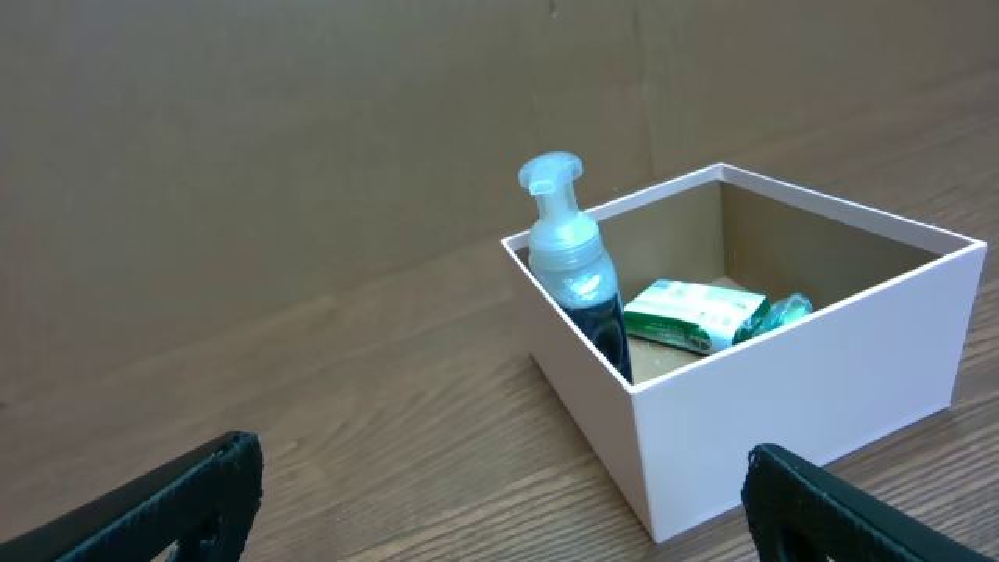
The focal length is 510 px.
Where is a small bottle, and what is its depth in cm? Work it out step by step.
Position in the image: (570, 259)
Endpoints: (540, 282), (610, 260)
Size in pixels = √((610 − 540)² + (282 − 260)²) = 73 px
Real size ≈ 4.1 cm
Depth = focal length × real size / size in pixels = 510 × 4.1 / 73 = 28.6 cm
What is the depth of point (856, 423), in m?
0.255
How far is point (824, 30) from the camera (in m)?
0.643
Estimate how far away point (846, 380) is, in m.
0.237
